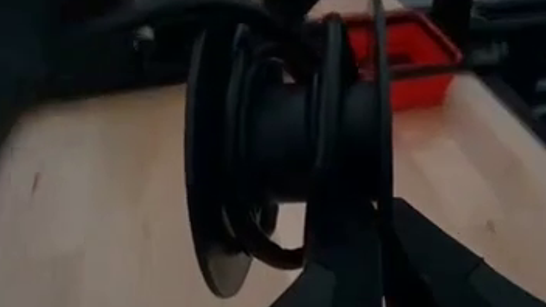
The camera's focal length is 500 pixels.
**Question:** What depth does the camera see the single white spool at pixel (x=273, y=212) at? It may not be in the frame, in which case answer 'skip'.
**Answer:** skip

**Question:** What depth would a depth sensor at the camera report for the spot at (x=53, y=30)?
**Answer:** 11.5 cm

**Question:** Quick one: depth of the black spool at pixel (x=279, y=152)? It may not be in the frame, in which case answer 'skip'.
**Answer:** 11.5 cm

